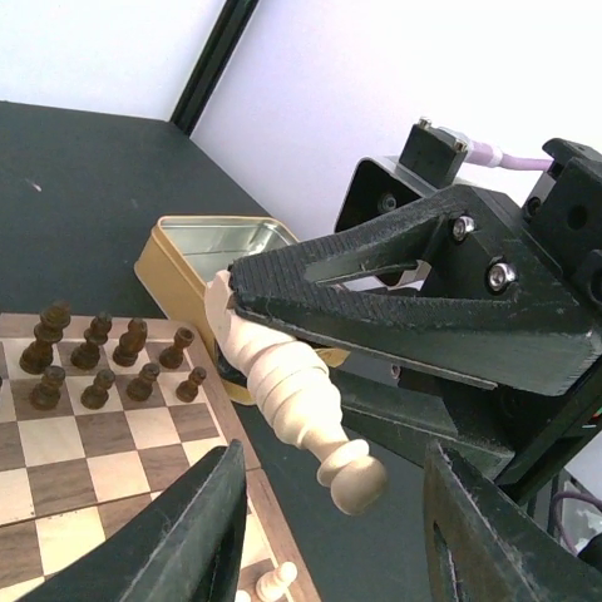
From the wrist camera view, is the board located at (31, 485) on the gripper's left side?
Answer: Yes
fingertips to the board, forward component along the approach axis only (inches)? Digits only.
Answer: 4.5
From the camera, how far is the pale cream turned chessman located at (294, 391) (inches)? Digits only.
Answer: 4.0
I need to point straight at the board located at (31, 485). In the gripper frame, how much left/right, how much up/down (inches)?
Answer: left by 6.3 and down by 4.9
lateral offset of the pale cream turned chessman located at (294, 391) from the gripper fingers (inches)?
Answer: left by 0.3
